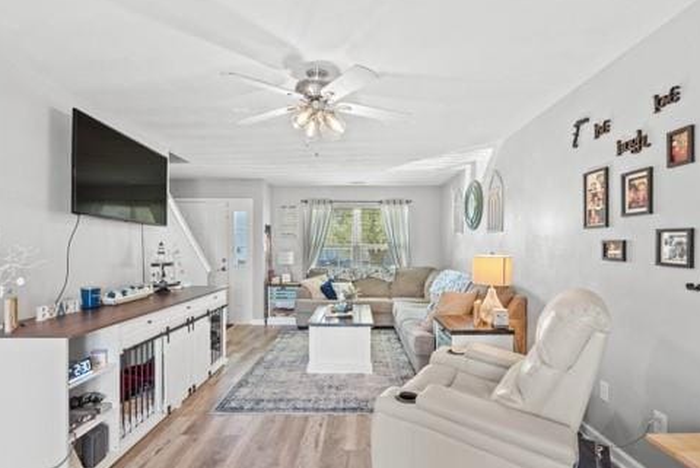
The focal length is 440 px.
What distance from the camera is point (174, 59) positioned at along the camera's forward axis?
2599 mm

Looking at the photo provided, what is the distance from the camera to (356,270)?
780cm

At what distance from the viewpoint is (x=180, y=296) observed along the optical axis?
12.6 ft

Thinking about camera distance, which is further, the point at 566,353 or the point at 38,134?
the point at 38,134

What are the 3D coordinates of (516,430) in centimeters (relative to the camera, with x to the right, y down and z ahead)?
(66, 77, 169)

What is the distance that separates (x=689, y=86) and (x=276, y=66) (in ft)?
7.04

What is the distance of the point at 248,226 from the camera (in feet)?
23.4

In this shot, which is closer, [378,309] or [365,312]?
[365,312]

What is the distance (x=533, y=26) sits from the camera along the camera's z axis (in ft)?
7.33

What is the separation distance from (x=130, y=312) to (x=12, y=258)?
0.74 m

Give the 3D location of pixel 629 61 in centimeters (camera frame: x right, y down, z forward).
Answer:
(158, -97, 250)

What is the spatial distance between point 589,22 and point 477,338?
2.34 m

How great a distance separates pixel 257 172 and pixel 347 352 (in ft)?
10.9

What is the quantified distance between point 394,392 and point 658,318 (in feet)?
4.65

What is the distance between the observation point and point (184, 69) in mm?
2740

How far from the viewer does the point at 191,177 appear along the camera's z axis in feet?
23.0

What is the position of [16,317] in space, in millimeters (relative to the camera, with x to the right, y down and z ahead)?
(-1820, 457, 2378)

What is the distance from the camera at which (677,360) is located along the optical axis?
2097 millimetres

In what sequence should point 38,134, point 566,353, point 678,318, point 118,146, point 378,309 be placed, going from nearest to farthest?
point 566,353 < point 678,318 < point 38,134 < point 118,146 < point 378,309

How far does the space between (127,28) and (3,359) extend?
1783 mm

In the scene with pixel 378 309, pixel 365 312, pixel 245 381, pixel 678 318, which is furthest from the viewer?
pixel 378 309

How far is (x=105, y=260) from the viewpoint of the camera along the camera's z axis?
3.63m

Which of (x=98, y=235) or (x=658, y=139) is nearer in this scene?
(x=658, y=139)
